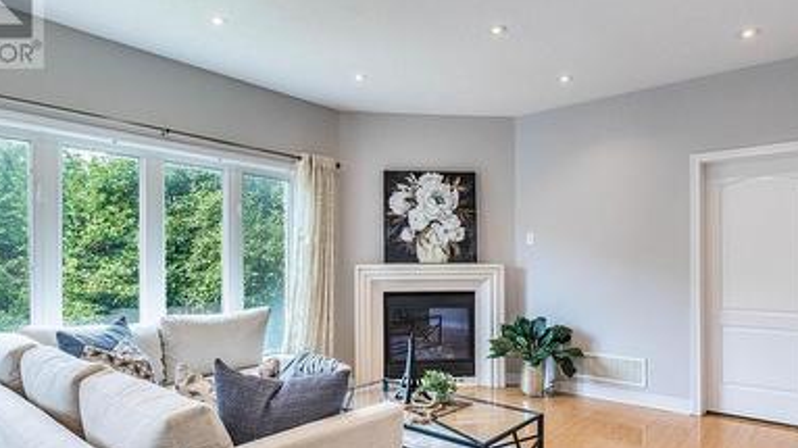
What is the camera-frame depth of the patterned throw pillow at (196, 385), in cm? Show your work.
Edges: (175, 375), (215, 396)
Real size across the view ≈ 19.5 cm
Size in the image = √((215 - 175)² + (396 - 375)²) = 45 px
Focal length ≈ 490 px
Depth = focal length · real size / size in the image = 490 · 19.5 / 45 = 212.3 cm
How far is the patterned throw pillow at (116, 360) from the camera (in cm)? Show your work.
Edges: (83, 349), (155, 375)
Real size across the view ≈ 36.7 cm
Size in the image = √((155 - 83)² + (375 - 349)²) = 77 px
Depth = focal length · real size / size in the image = 490 · 36.7 / 77 = 233.5 cm
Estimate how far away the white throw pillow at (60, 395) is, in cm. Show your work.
Edges: (27, 350), (80, 434)
Real size across the view ≈ 33.1 cm
Size in the image = √((80 - 27)² + (434 - 350)²) = 99 px
Depth = focal length · real size / size in the image = 490 · 33.1 / 99 = 163.8 cm
